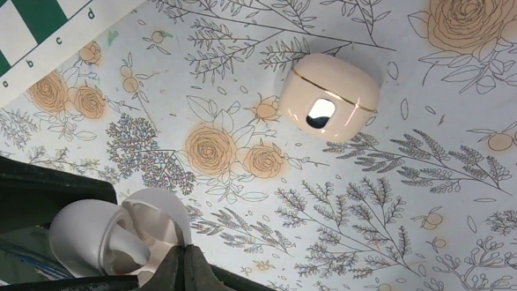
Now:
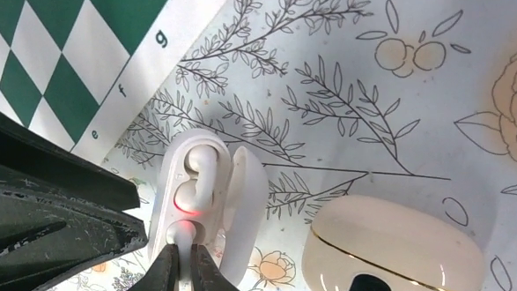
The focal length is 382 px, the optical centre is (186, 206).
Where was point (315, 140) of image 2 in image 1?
[324, 16]
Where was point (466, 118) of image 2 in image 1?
[414, 14]
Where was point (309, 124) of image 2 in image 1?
[324, 4]
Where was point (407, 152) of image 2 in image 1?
[377, 31]
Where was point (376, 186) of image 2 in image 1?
[354, 51]
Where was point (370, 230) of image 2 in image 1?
[354, 73]
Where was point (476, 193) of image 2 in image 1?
[406, 60]
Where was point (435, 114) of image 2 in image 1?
[399, 8]
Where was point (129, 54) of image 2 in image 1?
out of view
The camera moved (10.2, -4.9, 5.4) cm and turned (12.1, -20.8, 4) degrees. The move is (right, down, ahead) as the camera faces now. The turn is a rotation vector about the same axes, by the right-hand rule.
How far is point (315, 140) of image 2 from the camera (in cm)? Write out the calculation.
Match in image 1: (324, 16)
Lens distortion: small
Corrected for the turn = (324, 16) rotated by (-12.1, 20.8, -4) degrees = (476, 65)
Shift in x = 476 - 315 = 161 px
Pixels from centre = 476 - 186 = 290 px
Depth = (focal length · move right - pixels from centre · move ahead) / shift = (382 · 10.2 - 290 · 5.4) / 161 = (3896.4 - 1566) / 161 = 2330.4 / 161 = 14.5 cm
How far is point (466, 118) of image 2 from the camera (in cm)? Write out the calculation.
Match in image 1: (414, 14)
Lens distortion: small
Corrected for the turn = (414, 14) rotated by (-12.1, 20.8, -4) degrees = (608, 37)
Shift in x = 608 - 466 = 142 px
Pixels from centre = 608 - 186 = 422 px
Depth = (focal length · move right - pixels from centre · move ahead) / shift = (382 · 10.2 - 422 · 5.4) / 142 = (3896.4 - 2278.8) / 142 = 1617.6 / 142 = 11.4 cm
